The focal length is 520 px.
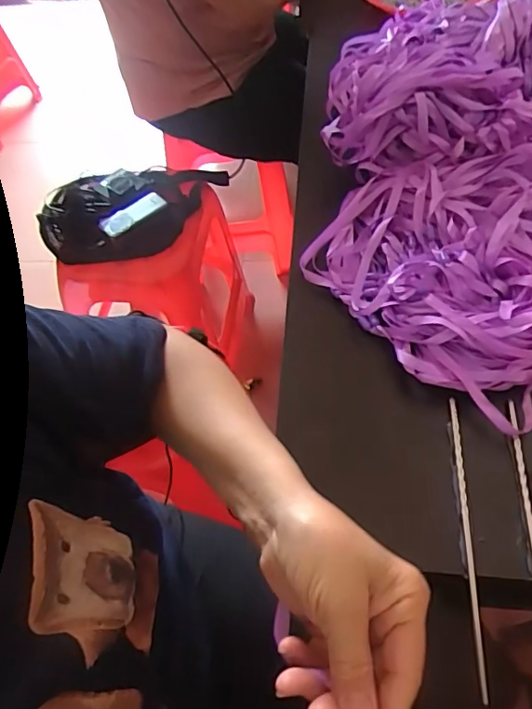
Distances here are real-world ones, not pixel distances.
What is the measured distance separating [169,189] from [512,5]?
0.718 meters

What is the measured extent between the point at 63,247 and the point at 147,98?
0.423m

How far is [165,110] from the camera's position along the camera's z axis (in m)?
1.200

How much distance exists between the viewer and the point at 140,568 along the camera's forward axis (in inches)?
13.64

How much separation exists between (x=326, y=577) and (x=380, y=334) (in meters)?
0.285

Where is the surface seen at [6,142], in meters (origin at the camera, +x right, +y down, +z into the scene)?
(-1.241, -1.011, 2.493)

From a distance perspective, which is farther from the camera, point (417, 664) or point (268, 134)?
point (268, 134)

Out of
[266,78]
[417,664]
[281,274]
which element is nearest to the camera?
[417,664]

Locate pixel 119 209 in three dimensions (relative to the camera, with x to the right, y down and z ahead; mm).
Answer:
(-291, -287, 1036)

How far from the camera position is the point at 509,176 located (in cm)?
52.1

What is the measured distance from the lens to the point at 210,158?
1.307 m

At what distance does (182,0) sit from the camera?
3.207 feet

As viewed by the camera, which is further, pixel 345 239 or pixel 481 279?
pixel 345 239

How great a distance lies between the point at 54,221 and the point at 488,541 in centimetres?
95.9

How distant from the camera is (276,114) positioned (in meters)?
1.250

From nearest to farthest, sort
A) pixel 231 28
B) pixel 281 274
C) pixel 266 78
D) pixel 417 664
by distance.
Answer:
pixel 417 664
pixel 231 28
pixel 266 78
pixel 281 274

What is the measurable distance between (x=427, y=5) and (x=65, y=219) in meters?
0.730

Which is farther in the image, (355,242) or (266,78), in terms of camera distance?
(266,78)

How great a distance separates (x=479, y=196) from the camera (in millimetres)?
536

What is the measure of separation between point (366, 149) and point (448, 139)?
9.4 cm

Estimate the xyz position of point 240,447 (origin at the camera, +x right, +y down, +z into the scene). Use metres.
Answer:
(-0.017, 0.062, 0.347)

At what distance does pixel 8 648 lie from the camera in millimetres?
449

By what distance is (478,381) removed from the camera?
0.458 m
